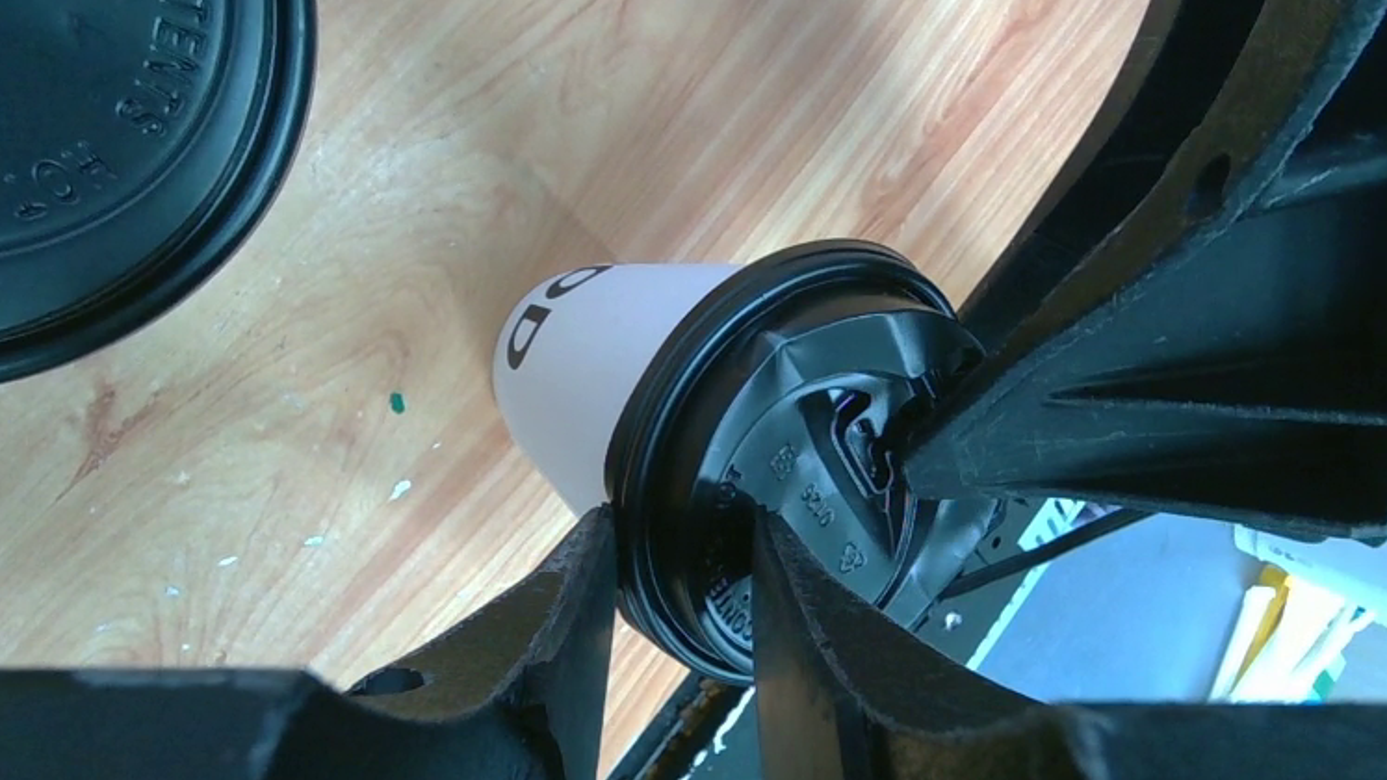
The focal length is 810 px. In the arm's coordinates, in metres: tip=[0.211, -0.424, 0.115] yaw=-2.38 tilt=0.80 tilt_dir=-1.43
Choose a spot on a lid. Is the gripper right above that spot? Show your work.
Lid: pixel (99, 99)
Going straight down, the gripper lands at: (682, 525)
Gap right in the image ≈ -0.078 m
Gap up in the image ≈ 0.066 m
Image right, in the arm's axes = (cos(yaw), sin(yaw)) = (cos(-2.38), sin(-2.38)) = (-0.724, -0.690)
Image up, in the arm's axes = (-sin(yaw), cos(yaw)) = (0.690, -0.724)
Move = gap right × image right + gap up × image up = -0.078 × (-0.724, -0.690) + 0.066 × (0.690, -0.724) = (0.102, 0.006) m
Goal = tip + move = (0.211, -0.424) + (0.102, 0.006) = (0.313, -0.418) m
Distance to move = √(0.102² + 0.006²) = 0.102 m
Lined up (within 0.02 m)? 0.102 ≥ 0.02, so no
